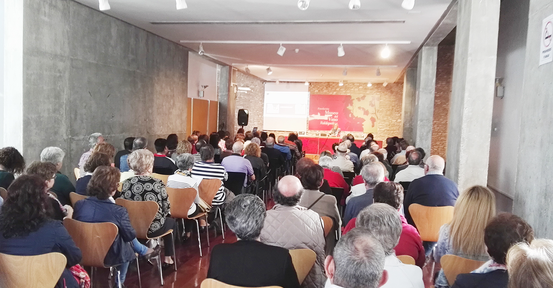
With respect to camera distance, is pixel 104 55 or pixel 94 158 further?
pixel 104 55

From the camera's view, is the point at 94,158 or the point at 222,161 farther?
the point at 222,161

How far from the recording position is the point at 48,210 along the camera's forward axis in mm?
2367

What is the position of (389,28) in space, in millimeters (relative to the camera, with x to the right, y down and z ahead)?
(2141, -2178, 7324)

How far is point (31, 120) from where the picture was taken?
5.54 m

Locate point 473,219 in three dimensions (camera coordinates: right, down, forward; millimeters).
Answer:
(1273, 485, 2510)

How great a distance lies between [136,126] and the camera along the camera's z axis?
8.35 m

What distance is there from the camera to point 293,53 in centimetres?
1035

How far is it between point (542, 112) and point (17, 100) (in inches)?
240

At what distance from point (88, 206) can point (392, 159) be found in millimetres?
6395

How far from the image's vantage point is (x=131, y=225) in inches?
135

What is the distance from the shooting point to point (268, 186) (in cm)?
820

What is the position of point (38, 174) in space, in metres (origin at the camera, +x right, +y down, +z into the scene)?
(-1.89, 0.24, 3.09)

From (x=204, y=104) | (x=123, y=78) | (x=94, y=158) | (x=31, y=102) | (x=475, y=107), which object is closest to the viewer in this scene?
(x=94, y=158)

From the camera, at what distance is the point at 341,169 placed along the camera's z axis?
6.34m

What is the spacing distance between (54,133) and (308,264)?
5.26 metres

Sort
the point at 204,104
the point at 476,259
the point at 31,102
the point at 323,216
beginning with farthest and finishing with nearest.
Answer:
1. the point at 204,104
2. the point at 31,102
3. the point at 323,216
4. the point at 476,259

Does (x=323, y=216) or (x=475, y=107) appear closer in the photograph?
(x=323, y=216)

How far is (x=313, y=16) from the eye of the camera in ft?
21.7

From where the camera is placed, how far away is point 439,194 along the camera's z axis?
393 cm

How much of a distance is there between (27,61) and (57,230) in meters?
4.12

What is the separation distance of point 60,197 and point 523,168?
149 inches

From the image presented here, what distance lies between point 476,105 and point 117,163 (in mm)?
4944
